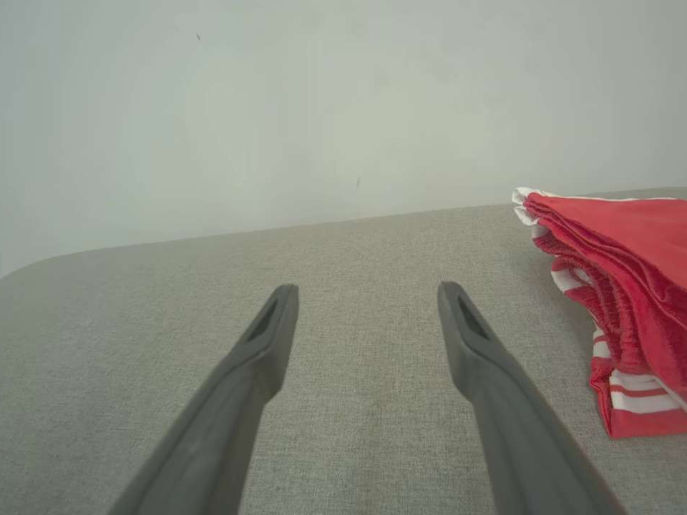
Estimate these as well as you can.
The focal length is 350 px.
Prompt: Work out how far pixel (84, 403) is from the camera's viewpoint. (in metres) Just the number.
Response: 0.267

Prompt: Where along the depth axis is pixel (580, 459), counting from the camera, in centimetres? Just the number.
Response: 5.4

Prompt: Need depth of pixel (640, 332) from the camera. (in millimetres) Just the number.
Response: 144

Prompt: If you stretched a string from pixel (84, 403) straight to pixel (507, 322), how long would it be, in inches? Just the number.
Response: 12.5

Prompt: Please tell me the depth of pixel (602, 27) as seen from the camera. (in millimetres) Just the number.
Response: 428

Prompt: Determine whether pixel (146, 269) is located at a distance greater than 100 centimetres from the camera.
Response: No

